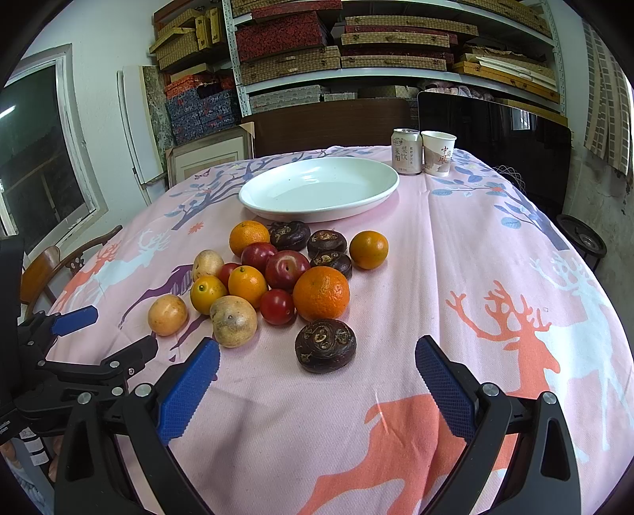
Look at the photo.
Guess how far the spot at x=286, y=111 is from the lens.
around 107.1 cm
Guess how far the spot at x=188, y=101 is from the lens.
around 113.1 cm
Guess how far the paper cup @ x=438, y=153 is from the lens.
around 38.8 cm
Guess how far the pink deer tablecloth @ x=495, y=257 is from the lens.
around 21.5 cm
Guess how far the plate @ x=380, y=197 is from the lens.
around 29.3 cm
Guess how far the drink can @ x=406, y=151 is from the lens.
around 41.1 cm
